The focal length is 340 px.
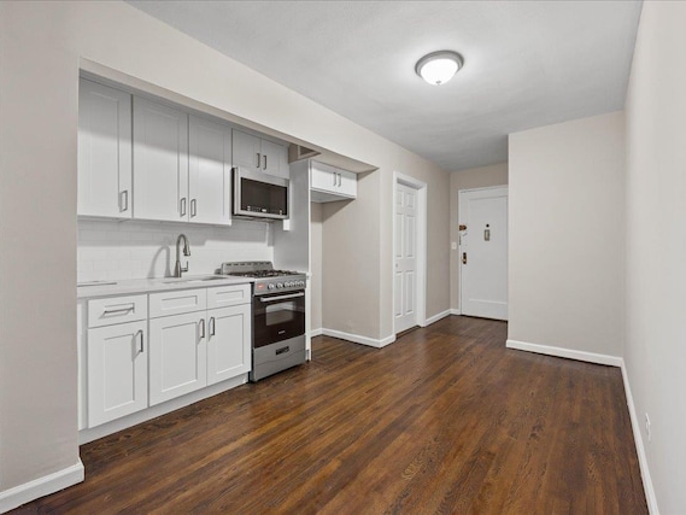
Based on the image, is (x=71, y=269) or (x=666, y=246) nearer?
(x=666, y=246)

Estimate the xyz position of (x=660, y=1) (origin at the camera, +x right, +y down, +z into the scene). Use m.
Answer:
(1.35, -1.09, 1.42)

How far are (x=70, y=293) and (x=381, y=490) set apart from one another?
185 cm

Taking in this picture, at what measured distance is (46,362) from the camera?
1732 millimetres

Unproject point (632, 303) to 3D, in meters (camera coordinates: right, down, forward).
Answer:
(2.16, 0.34, 2.51)

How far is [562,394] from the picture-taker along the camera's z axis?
8.94 ft

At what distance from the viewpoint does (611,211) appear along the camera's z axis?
333cm

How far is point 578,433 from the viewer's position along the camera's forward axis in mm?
2158

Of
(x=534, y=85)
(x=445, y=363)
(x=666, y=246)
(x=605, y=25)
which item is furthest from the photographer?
(x=445, y=363)

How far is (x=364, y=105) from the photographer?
327 cm

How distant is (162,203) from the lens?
280 cm

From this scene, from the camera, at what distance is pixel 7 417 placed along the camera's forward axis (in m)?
1.64

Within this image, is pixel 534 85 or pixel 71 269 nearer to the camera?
pixel 71 269

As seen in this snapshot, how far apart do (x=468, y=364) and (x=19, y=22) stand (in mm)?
3961

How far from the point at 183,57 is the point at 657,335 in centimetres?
299

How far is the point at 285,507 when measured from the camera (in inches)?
62.8

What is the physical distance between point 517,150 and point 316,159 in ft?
7.55

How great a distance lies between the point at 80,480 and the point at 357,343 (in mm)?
2919

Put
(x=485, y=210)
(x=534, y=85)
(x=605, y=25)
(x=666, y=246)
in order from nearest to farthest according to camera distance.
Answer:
(x=666, y=246), (x=605, y=25), (x=534, y=85), (x=485, y=210)

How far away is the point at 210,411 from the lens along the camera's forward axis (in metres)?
2.54

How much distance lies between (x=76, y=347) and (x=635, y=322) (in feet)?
11.2

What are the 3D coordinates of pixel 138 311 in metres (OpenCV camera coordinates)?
(-1.34, 0.35, 2.30)

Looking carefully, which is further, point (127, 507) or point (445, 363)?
point (445, 363)
